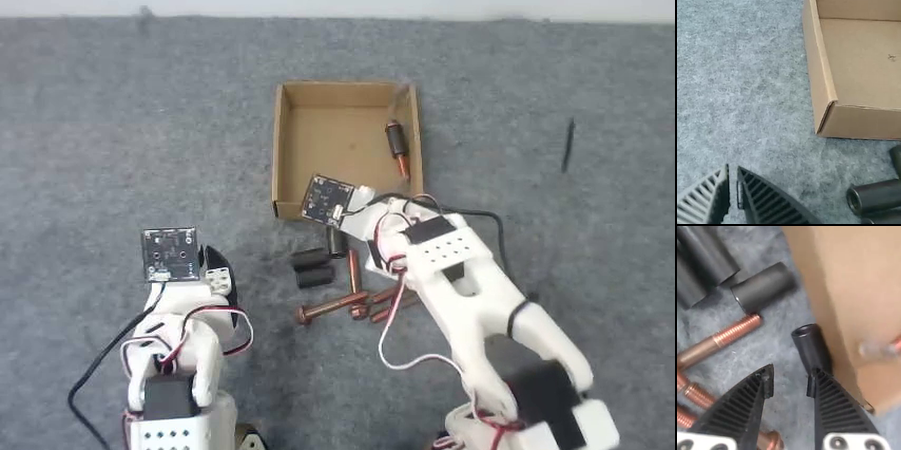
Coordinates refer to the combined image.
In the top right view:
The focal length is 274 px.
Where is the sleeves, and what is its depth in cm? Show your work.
Location: (877, 197)
Edges: (875, 183), (880, 210)
Apparent span = sqrt((880 - 875)^2 + (210 - 183)^2) = 27 px
Real span ≈ 1.7 cm
Distance from the camera = focal length * real span / apparent span = 274 * 1.7 / 27 = 17.3 cm
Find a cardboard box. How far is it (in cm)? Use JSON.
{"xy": [882, 123], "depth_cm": 19.8}
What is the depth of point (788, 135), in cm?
22.2
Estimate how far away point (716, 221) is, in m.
0.106
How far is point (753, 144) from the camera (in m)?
0.217
